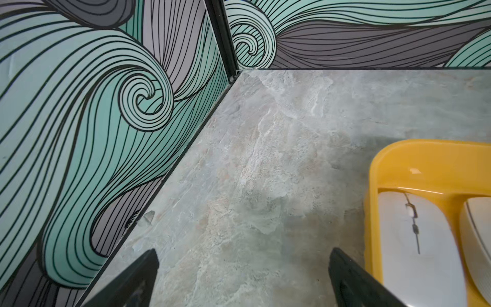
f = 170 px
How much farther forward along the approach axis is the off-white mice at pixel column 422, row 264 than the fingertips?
About 1.4 inches.

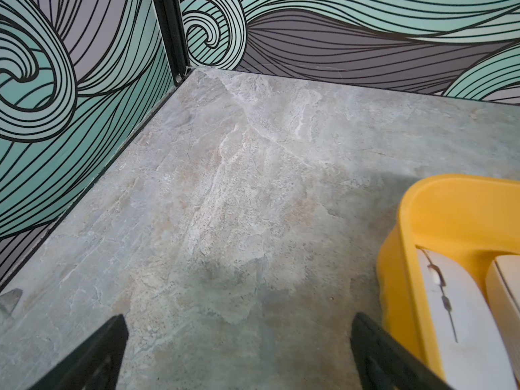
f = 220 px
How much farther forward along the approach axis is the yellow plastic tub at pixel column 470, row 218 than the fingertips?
About 2.9 inches.

